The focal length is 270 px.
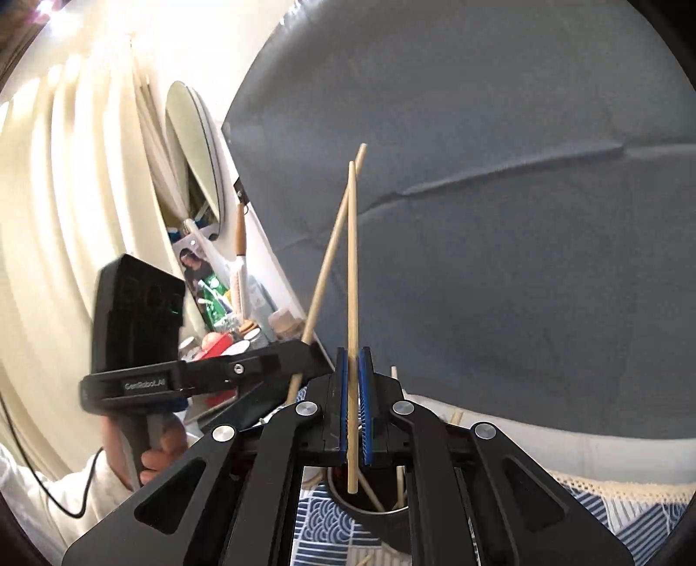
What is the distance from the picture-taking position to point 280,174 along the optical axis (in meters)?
0.381

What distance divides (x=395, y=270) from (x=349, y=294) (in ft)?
0.588

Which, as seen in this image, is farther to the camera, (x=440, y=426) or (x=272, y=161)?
(x=272, y=161)

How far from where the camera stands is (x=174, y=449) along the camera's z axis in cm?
12.6

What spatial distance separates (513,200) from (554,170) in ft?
0.141

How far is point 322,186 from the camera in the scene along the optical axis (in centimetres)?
32.3

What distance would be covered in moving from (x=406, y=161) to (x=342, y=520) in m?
0.413

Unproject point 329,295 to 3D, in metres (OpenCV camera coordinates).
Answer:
(-0.031, 0.009, 0.457)

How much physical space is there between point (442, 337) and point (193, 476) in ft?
0.964

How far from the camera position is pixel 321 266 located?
1.399 ft

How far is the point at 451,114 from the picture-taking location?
164 millimetres

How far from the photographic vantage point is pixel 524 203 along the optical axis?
16.1 cm

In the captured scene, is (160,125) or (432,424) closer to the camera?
(432,424)

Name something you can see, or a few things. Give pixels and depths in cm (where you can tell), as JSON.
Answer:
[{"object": "dark round utensil holder", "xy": [373, 513], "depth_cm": 12.8}, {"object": "mirror", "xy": [195, 152]}]

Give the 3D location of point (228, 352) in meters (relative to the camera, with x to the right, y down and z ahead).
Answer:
(-0.286, 0.152, 0.592)

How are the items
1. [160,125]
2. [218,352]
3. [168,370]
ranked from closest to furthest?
[168,370], [218,352], [160,125]

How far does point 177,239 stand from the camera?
1030 mm

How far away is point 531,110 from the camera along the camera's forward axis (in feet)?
0.387
